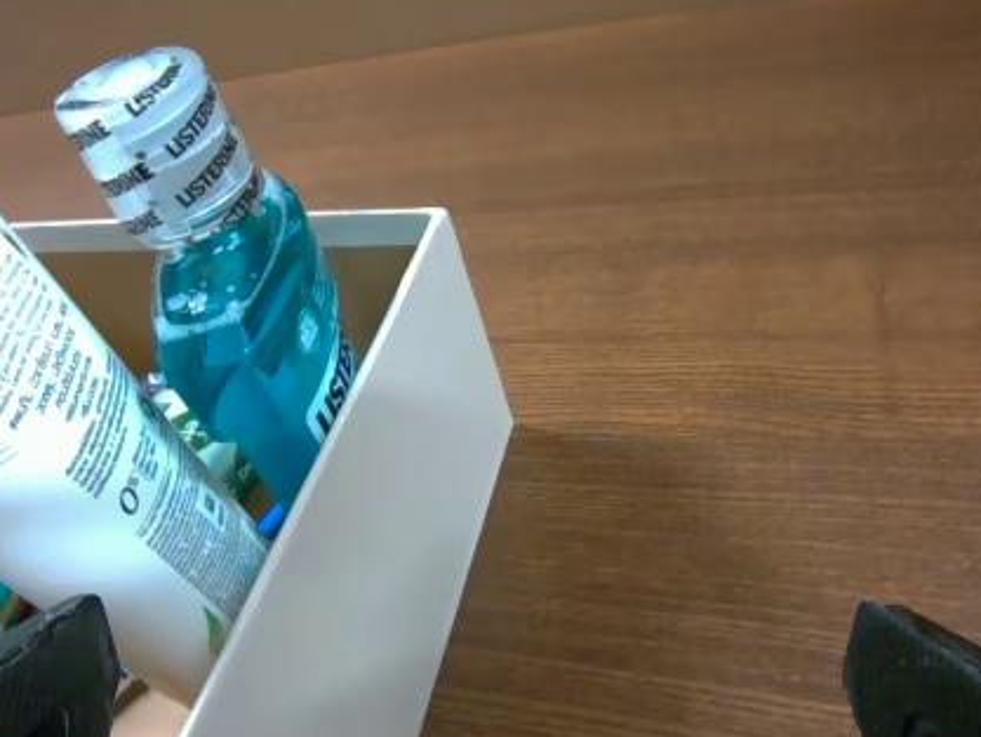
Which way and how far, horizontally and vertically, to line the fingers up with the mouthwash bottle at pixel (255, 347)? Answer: 55 mm to the left, then 3 mm up.
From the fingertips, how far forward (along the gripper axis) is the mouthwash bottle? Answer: Roughly 82 mm.
